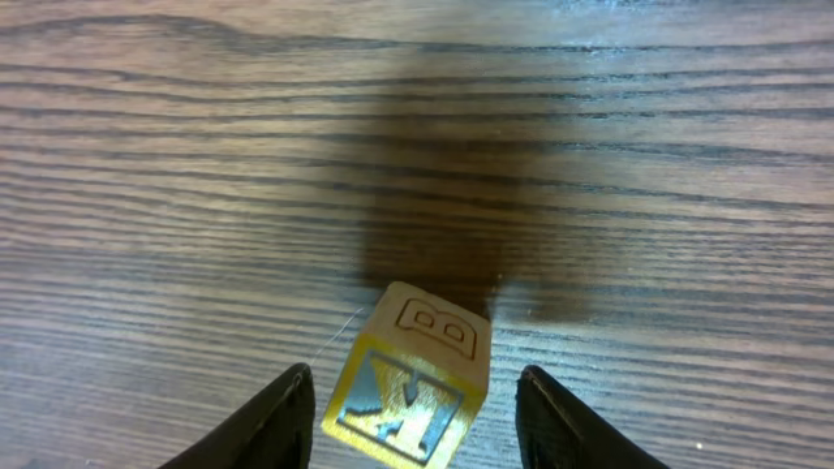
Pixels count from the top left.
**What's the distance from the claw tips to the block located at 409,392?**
0.6 centimeters

